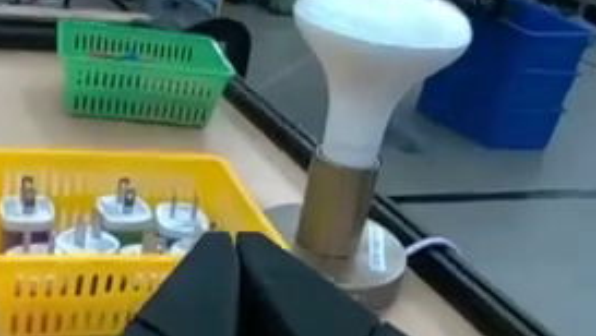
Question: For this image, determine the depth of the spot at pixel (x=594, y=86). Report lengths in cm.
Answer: Approximately 505.7 cm

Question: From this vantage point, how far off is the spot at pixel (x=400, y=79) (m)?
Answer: Approximately 0.380 m

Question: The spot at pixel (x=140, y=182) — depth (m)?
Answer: Approximately 0.424 m

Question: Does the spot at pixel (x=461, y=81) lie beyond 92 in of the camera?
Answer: Yes

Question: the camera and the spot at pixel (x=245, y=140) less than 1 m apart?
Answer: Yes

